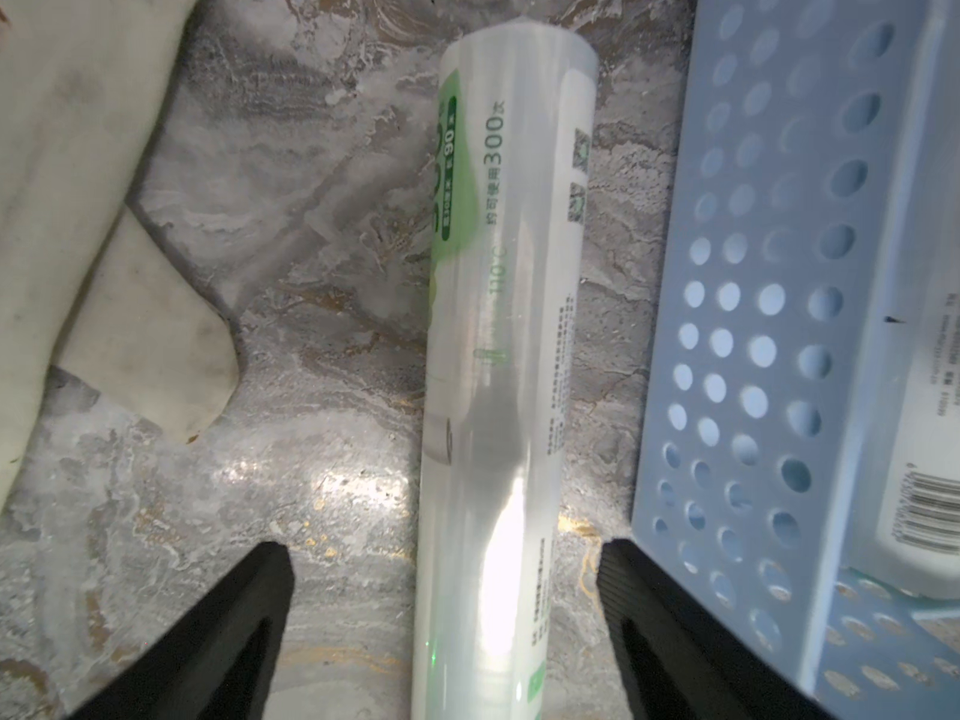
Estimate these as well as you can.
How far ahead of the fingertips, in the direction they point, is the plastic wrap roll @ (516, 73)? Give it in meters. Digits only. 0.061
Where's the plastic wrap roll @ (516, 73) relative to the claw, left or right? right
